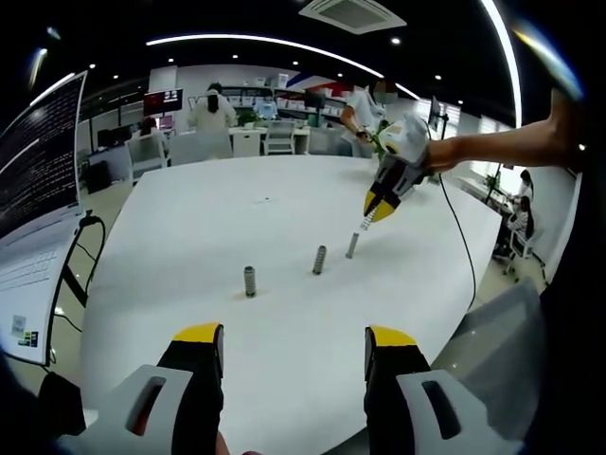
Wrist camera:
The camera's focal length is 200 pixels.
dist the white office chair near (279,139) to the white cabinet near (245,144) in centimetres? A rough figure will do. roughly 55 centimeters
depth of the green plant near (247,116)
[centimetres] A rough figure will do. roughly 309 centimeters
